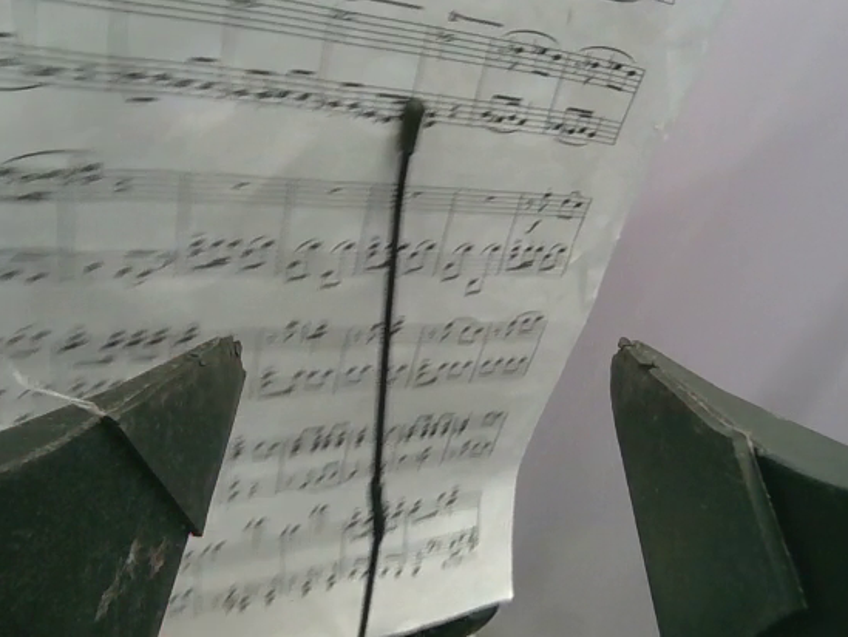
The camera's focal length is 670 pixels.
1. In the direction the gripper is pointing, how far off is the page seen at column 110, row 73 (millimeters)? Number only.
40
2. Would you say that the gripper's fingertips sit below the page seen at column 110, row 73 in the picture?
yes
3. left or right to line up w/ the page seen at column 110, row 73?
left
